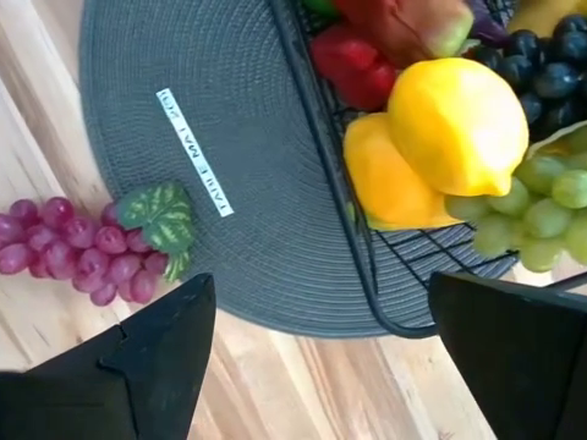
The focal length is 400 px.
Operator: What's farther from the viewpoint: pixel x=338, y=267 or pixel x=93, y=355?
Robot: pixel x=338, y=267
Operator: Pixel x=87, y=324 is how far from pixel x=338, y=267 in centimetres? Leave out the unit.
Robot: 19.7
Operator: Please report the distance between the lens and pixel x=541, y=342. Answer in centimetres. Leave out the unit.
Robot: 6.7
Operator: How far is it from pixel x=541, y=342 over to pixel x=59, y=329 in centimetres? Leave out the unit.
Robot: 32.6
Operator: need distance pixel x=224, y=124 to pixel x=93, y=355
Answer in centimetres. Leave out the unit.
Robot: 23.5
